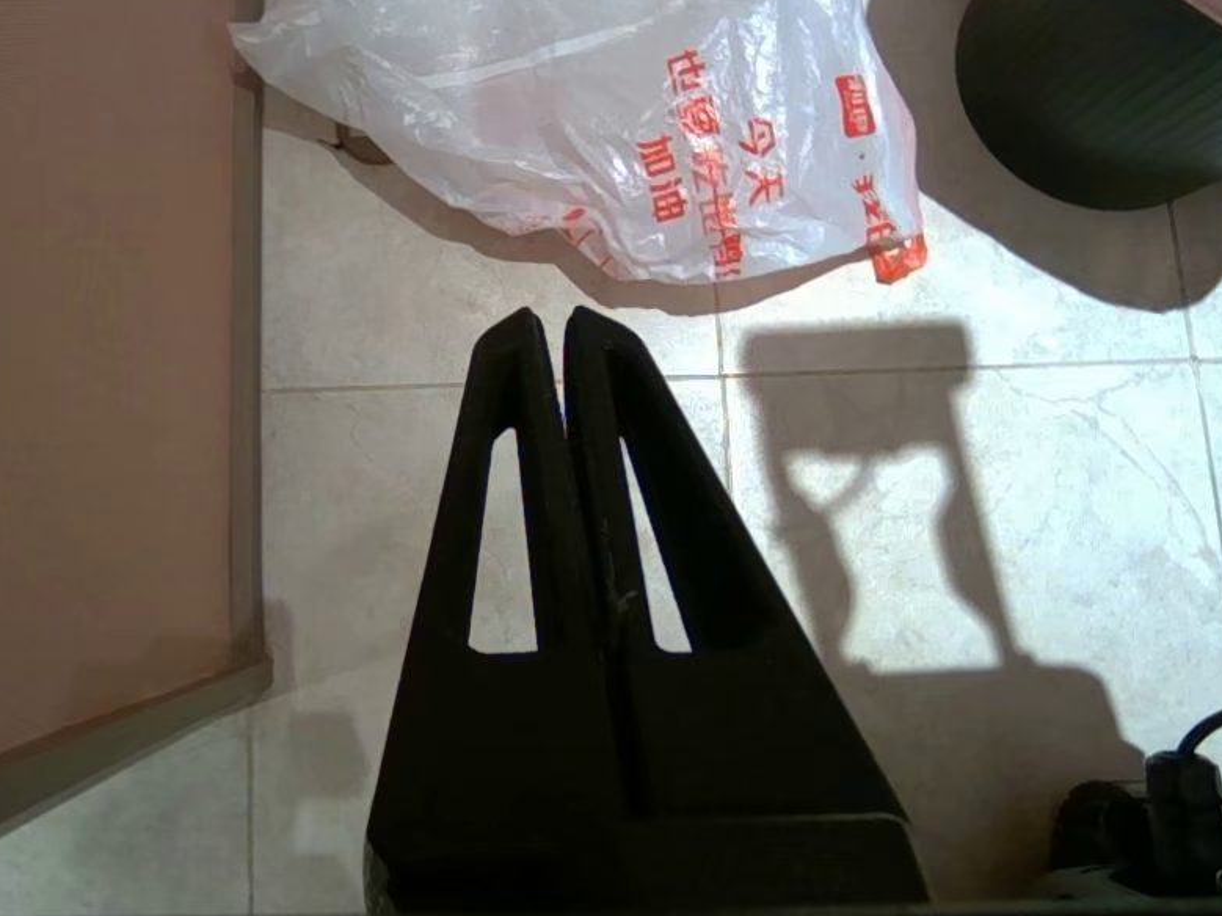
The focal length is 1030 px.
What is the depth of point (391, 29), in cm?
65.8
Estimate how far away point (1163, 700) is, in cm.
62.4
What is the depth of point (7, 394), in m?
0.380
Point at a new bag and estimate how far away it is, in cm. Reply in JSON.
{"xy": [620, 47], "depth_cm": 60.6}
